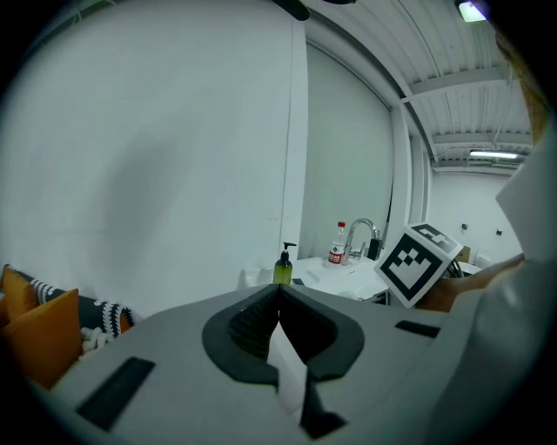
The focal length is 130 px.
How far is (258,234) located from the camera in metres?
0.52

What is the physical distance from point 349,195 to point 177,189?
3.762 ft

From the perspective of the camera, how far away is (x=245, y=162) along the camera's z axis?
45.9 centimetres

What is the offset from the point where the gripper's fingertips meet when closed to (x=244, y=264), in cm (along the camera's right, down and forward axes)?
(-15.1, 12.4, 40.8)

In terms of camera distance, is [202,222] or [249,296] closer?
[249,296]

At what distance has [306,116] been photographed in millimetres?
519

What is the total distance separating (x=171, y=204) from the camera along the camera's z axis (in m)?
0.38

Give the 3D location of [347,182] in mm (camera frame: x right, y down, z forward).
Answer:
(557, -320, 984)

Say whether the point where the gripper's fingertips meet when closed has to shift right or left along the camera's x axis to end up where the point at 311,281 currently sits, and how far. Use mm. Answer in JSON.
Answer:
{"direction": "right", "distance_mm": 129}

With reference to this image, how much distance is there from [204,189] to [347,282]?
74.4 centimetres

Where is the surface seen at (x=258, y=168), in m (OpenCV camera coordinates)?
(-0.083, -0.207, 0.479)

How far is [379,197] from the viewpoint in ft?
4.41

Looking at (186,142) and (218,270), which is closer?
(186,142)

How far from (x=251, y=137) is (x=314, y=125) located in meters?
0.56

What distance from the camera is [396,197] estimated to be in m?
1.53

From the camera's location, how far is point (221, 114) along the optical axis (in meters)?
0.39

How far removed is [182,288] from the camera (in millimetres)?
430

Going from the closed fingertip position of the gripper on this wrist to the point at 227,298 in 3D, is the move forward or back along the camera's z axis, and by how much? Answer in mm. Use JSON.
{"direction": "back", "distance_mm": 33}

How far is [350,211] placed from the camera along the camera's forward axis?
41.73 inches

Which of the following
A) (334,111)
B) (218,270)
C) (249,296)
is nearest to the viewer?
(249,296)

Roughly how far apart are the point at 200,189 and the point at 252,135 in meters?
0.29

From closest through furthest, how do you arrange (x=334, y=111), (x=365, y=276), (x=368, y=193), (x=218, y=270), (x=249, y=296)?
(x=249, y=296), (x=218, y=270), (x=365, y=276), (x=334, y=111), (x=368, y=193)

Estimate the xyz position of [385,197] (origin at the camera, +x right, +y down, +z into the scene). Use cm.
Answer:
(140.8, -32.0, 145.0)

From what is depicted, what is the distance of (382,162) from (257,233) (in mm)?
1718

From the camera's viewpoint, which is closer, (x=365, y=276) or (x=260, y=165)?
(x=260, y=165)

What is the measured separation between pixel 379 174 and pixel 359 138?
53.4cm

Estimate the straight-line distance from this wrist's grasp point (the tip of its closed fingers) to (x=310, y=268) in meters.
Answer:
0.57
